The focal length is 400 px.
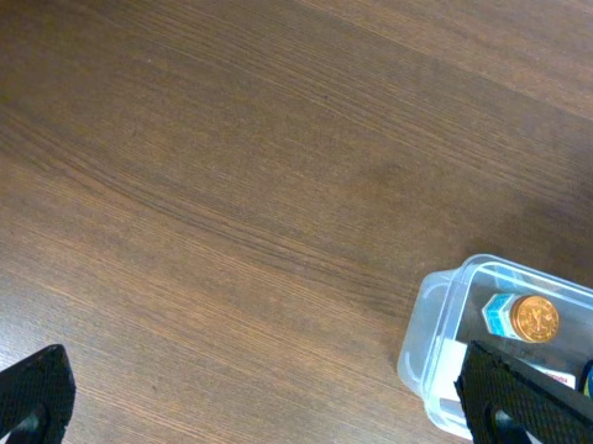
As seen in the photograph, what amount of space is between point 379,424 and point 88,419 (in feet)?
0.891

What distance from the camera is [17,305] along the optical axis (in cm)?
36.1

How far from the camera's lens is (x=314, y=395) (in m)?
0.380

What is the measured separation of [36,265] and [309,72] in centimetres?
33.6

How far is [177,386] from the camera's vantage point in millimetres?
367

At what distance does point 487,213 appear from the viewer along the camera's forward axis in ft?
1.390

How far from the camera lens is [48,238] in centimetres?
37.2

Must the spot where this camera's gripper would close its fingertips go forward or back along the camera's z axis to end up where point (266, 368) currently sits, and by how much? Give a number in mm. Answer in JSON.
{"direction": "forward", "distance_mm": 283}

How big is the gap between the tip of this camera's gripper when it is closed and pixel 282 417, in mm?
317

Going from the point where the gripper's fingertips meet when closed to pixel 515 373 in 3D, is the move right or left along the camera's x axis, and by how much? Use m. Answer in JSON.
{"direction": "right", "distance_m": 0.049}

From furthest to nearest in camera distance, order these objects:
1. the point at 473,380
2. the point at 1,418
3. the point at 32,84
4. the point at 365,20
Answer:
the point at 365,20 > the point at 32,84 > the point at 473,380 > the point at 1,418

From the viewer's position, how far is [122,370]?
0.364m

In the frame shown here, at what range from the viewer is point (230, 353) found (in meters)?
0.377

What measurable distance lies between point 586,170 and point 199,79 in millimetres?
420

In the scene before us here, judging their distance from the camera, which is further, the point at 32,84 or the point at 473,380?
the point at 32,84

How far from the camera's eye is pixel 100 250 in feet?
1.235

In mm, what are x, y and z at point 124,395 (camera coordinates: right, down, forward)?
(-160, 161, 361)

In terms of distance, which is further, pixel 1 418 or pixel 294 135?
pixel 294 135

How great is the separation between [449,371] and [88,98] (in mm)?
436

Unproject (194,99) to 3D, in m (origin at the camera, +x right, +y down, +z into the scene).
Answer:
(-0.106, -0.127, 0.408)

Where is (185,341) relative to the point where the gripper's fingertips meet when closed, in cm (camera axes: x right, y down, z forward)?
(-9.8, 7.9, 27.9)

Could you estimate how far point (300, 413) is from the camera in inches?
14.80

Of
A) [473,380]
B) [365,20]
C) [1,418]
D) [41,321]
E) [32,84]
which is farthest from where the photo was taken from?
[365,20]

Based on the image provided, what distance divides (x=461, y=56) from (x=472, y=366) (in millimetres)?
436

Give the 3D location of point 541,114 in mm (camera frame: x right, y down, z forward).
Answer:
(263, -117, 447)

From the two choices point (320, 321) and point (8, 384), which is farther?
point (320, 321)
